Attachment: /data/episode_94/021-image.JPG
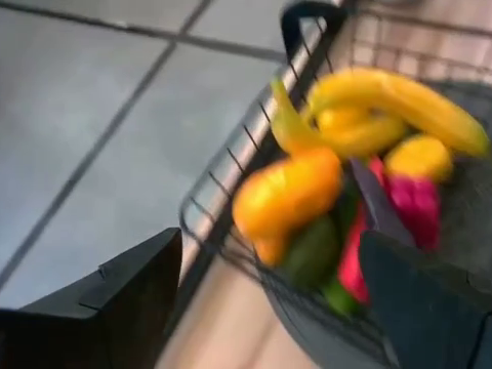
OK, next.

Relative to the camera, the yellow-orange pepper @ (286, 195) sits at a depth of 0.29 meters.
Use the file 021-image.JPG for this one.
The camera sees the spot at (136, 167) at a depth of 1.65 meters.
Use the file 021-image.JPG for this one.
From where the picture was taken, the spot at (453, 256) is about 0.32 meters away.
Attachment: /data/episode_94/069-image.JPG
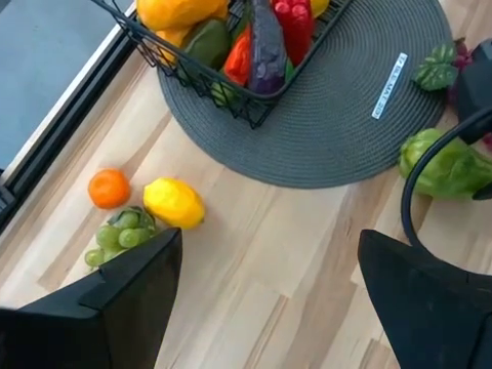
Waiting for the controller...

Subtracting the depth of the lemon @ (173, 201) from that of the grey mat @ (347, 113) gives 0.06 meters.
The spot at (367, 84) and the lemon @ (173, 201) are 0.27 meters apart.
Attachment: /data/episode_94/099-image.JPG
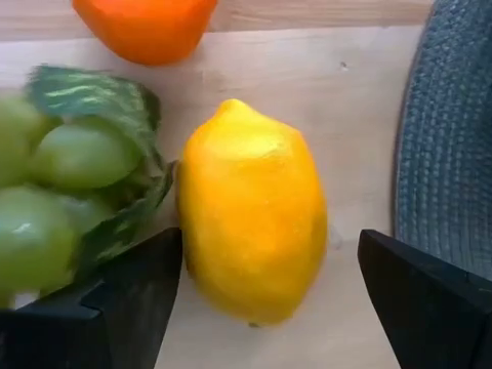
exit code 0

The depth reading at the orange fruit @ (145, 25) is 0.09 meters.
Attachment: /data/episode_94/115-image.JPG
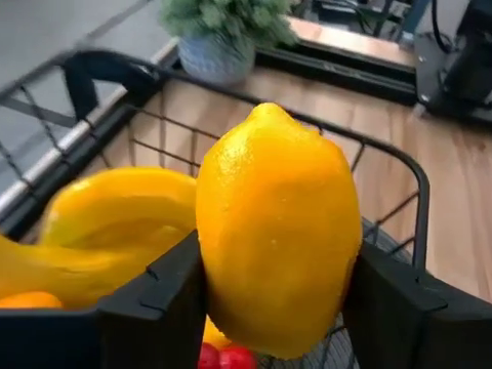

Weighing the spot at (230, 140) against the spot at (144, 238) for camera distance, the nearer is the spot at (230, 140).
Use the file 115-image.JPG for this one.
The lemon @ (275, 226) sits 0.08 meters from the camera.
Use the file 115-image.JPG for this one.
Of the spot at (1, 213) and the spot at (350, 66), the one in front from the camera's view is the spot at (1, 213).
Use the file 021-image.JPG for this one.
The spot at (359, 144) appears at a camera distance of 0.35 meters.
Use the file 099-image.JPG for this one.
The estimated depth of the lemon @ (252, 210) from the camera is 0.09 meters.
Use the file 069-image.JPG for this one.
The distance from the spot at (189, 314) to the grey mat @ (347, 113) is 0.29 meters.
